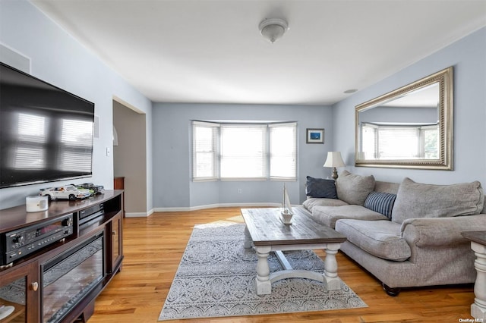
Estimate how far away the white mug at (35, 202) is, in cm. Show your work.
Edges: (25, 204), (48, 204)
Real span ≈ 15.0 cm
Span in pixels = 48 - 25 = 23 px
Focal length ≈ 220 px
Distance = focal length · real span / span in pixels = 220 · 15.0 / 23 = 143.5 cm
